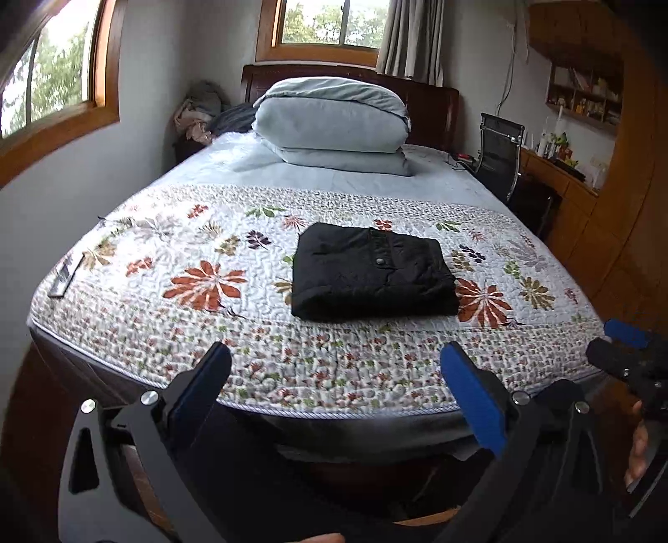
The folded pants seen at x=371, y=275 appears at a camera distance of 45.4 centimetres.
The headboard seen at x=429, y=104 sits 173.4 centimetres from the camera.
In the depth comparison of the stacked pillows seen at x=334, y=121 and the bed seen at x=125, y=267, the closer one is the bed.
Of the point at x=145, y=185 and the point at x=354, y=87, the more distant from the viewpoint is the point at x=145, y=185.
